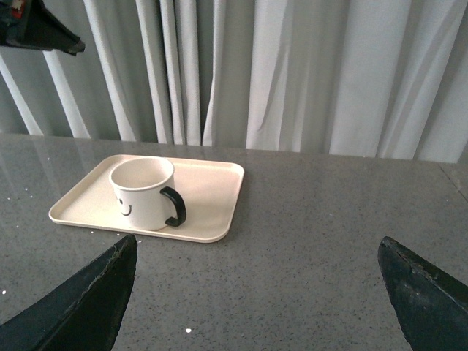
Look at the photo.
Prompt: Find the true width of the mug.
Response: 8.0 centimeters.

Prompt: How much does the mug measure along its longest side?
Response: 12.0 centimeters.

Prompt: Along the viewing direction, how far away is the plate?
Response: 54.6 centimeters.

